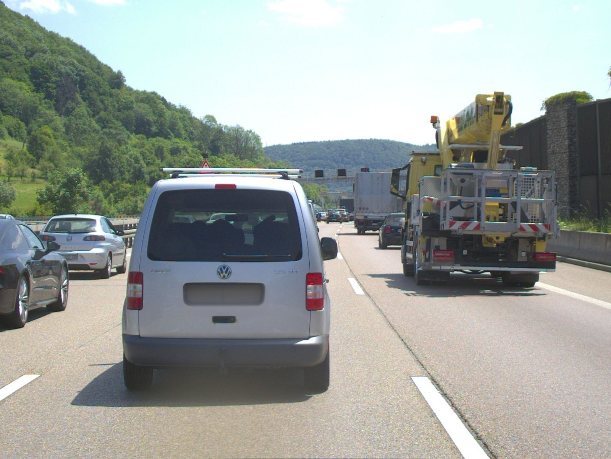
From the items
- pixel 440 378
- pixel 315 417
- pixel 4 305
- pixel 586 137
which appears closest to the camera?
pixel 315 417

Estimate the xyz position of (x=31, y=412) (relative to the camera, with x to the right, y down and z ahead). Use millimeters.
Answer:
(-2084, 1380, 9957)

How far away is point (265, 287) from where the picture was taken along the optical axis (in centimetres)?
1020

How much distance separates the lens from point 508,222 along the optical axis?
2462 cm

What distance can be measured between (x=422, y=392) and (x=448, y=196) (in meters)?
15.4

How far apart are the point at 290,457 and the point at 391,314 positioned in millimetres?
11354

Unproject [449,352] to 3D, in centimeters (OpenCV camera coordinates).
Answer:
(156, 132, 1418)

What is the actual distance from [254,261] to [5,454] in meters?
3.18

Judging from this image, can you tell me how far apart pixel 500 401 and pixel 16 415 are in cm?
380

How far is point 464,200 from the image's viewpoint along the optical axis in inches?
942

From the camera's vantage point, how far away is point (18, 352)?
14.3 meters

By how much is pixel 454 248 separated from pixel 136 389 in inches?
621

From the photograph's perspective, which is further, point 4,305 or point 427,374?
point 4,305

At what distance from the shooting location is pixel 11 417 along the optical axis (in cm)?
977

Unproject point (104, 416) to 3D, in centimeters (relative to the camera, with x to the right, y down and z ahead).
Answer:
(-150, 139, 977)

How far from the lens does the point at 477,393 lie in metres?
11.1

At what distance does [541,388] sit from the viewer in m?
11.4

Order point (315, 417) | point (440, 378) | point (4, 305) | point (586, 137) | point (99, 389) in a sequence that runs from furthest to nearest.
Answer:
point (586, 137) → point (4, 305) → point (440, 378) → point (99, 389) → point (315, 417)

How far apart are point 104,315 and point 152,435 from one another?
10.2m

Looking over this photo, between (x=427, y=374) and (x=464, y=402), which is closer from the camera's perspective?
(x=464, y=402)

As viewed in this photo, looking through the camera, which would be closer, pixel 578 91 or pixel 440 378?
pixel 440 378

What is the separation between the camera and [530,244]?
1030 inches

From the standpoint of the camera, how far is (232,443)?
344 inches
